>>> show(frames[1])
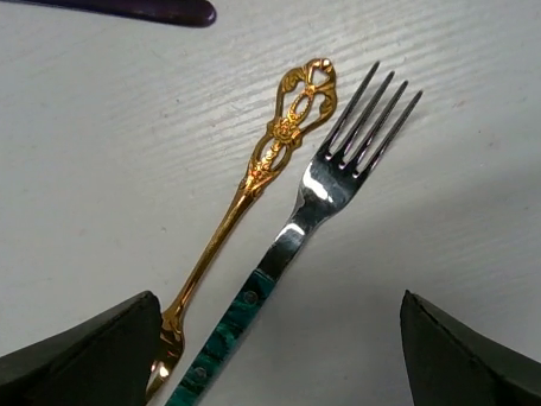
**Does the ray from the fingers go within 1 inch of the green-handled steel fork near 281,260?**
no

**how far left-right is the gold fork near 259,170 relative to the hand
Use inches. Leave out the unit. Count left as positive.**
0.5

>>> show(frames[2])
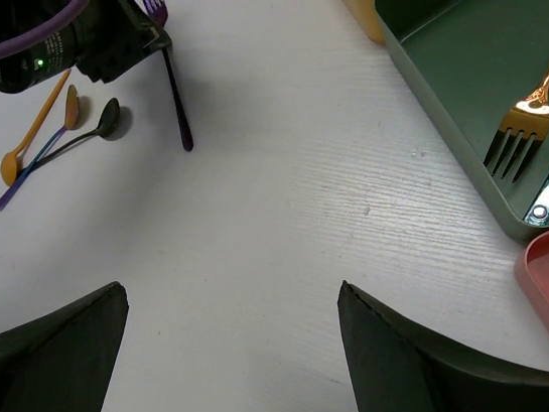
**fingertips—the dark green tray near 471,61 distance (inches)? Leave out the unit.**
10.0

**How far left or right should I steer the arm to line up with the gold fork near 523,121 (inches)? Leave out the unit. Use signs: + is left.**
-7.1

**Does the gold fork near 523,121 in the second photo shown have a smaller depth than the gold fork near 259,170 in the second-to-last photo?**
no

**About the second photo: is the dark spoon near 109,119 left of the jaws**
yes

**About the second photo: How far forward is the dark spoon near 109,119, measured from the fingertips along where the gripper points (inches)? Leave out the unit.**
11.5

